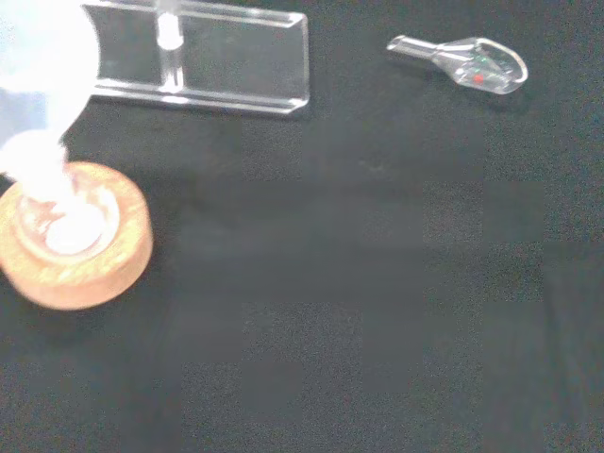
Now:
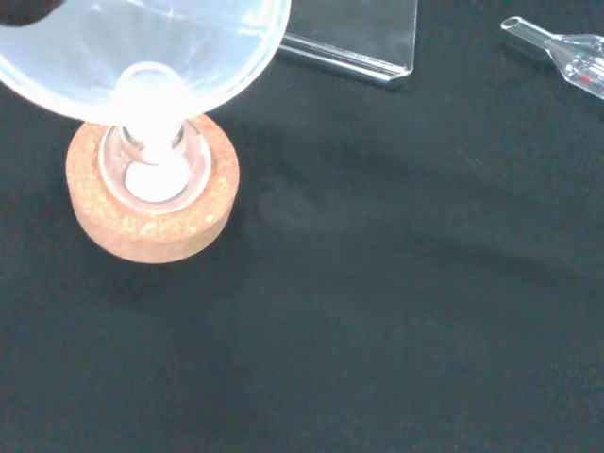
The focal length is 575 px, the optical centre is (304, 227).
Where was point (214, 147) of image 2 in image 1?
[120, 196]
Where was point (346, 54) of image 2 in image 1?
[245, 97]
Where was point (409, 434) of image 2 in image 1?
[337, 422]
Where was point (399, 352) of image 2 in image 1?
[321, 349]
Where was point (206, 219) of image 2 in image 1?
[118, 258]
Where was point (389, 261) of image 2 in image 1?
[304, 270]
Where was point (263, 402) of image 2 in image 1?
[195, 414]
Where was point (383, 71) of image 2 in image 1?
[281, 106]
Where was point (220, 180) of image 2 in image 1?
[128, 223]
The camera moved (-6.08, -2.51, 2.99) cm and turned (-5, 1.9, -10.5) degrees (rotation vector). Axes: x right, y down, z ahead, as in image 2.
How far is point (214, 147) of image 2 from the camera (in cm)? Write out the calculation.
In image 1: (120, 196)
Lens distortion: small
Corrected for the turn = (120, 196) rotated by (5, -1.9, 10.5) degrees = (110, 109)
Parallax in x = 110 - 214 = -104 px
Pixels from centre = 110 - 304 = -194 px
Depth = (focal length * move right - pixels from centre * move ahead) / parallax = (575 * (-6.08) - (-194) * 2.99) / (-104) = (-3496 - (-580.06)) / (-104) = -2915.94 / (-104) = 28.0 cm
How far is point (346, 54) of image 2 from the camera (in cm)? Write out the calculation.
In image 1: (245, 97)
Lens distortion: small
Corrected for the turn = (245, 97) rotated by (5, -1.9, 10.5) degrees = (254, 32)
Parallax in x = 254 - 346 = -92 px
Pixels from centre = 254 - 304 = -50 px
Depth = (focal length * move right - pixels from centre * move ahead) / parallax = (575 * (-6.08) - (-50) * 2.99) / (-92) = (-3496 - (-149.5)) / (-92) = -3346.5 / (-92) = 36.4 cm
